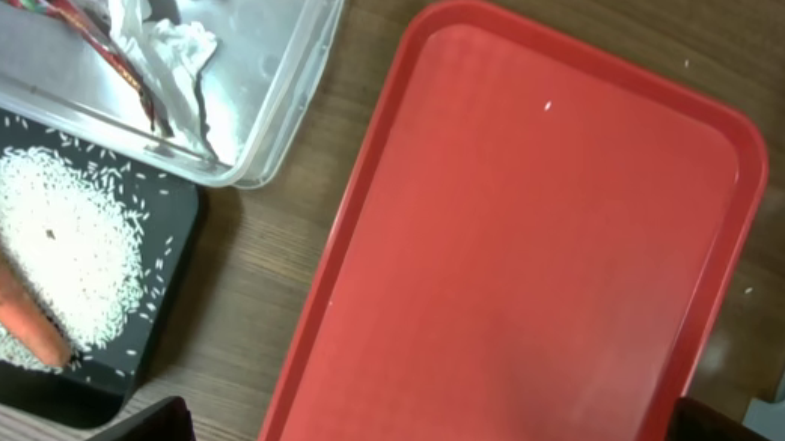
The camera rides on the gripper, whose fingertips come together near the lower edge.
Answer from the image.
> Shift needed to aim at the tissue at (177,47), excluding any forward motion? In cm, please.
17.4 centimeters to the left / 5.1 centimeters up.
> How far away from the fingertips is the flat red serving tray at (555,250)? In cm, please.
30.0 centimeters.
> gripper pushed 30 centimeters where it points... still short of the carrot at (5,286)? (yes/no)
No.
> Figure out whether the carrot at (5,286) lies left or right of the hand.
Left.
> By how much, and which way, is the black tray at (161,304) off to the side of the gripper? In cm, please.
19.2 centimeters to the left.
